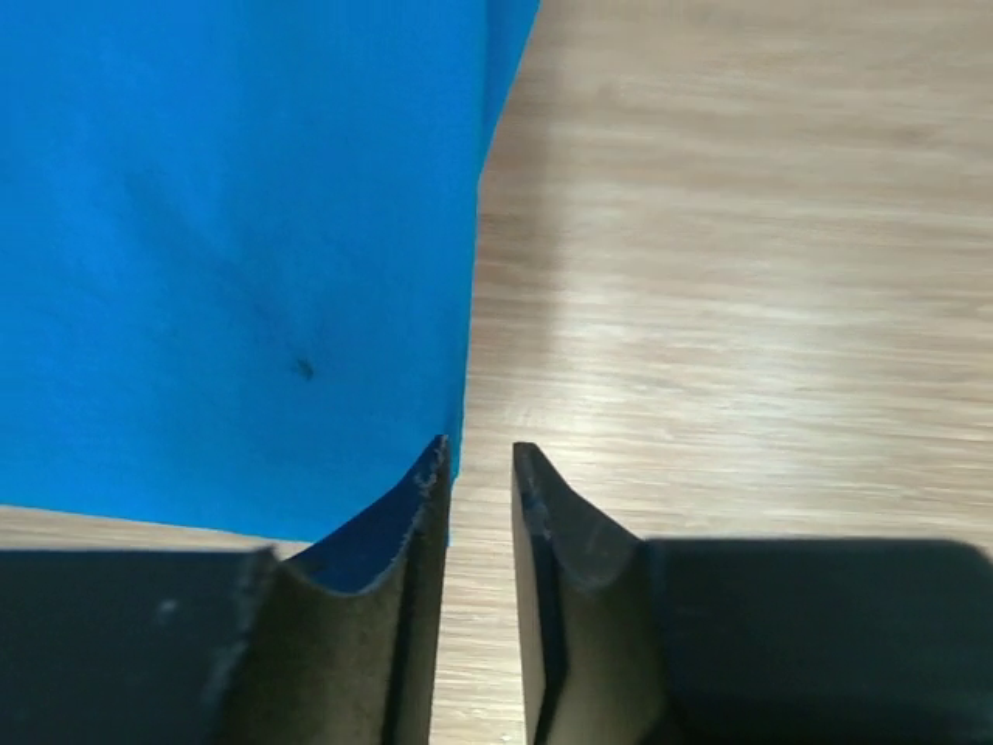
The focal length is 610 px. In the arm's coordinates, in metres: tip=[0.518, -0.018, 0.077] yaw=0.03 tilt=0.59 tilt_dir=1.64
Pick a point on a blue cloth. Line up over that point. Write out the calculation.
Blue cloth: pixel (239, 179)
Spot straight below the gripper: (490, 378)
Error right in the picture ≈ -0.058 m
Error up in the picture ≈ 0.064 m
Picture right, in the arm's axes = (cos(yaw), sin(yaw)) = (cos(0.03), sin(0.03)) = (1.000, 0.030)
Picture up, in the arm's axes = (-sin(yaw), cos(yaw)) = (-0.030, 1.000)
Move = error right × picture right + error up × picture up = -0.058 × (1.000, 0.030) + 0.064 × (-0.030, 1.000) = (-0.060, 0.062) m
New position = tip + move = (0.518, -0.018) + (-0.060, 0.062) = (0.458, 0.044) m
Length of the move = √((-0.060)² + 0.062²) = 0.086 m
Lined up to begin with (within 0.02 m)? 0.086 ≥ 0.02, so no
